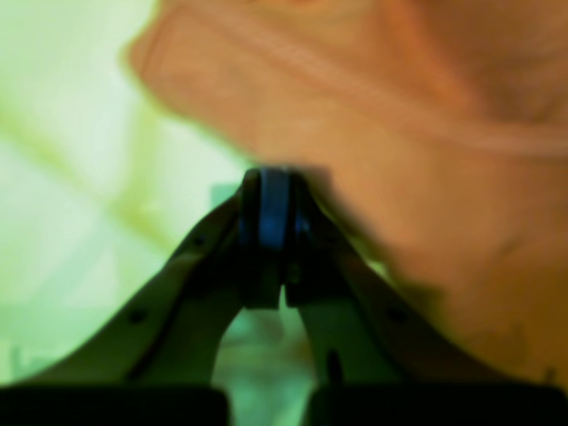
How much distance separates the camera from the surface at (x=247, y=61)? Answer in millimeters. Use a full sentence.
The surface at (x=247, y=61) is at a depth of 119 mm.
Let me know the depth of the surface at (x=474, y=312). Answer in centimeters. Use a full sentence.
From where the picture was taken, the surface at (x=474, y=312) is about 13 cm away.
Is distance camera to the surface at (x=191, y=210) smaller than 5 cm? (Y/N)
N
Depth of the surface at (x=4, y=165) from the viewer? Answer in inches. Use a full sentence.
Measured from the camera, the surface at (x=4, y=165) is 4 in away.
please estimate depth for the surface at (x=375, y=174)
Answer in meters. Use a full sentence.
The distance between the lens and the surface at (x=375, y=174) is 0.12 m.
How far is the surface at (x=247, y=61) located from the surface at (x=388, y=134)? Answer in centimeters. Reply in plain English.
Straight-line distance, the surface at (x=247, y=61) to the surface at (x=388, y=134): 6 cm.
